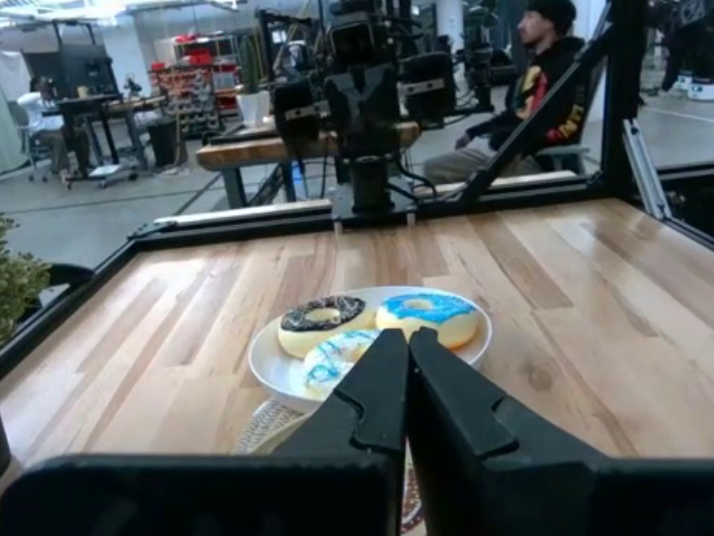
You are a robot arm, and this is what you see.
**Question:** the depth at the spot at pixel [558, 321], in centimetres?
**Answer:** Maybe 44.5cm.

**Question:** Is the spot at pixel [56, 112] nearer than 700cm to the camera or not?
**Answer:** Yep.

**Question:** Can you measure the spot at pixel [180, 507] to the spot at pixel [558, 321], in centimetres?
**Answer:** About 45.5cm, straight-line.

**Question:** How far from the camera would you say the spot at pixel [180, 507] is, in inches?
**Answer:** It's roughly 1.4in from the lens.

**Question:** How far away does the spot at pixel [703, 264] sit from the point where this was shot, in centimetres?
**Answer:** The spot at pixel [703, 264] sits about 51.0cm away.

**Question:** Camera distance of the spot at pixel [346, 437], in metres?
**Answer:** Roughly 0.061m from the viewpoint.

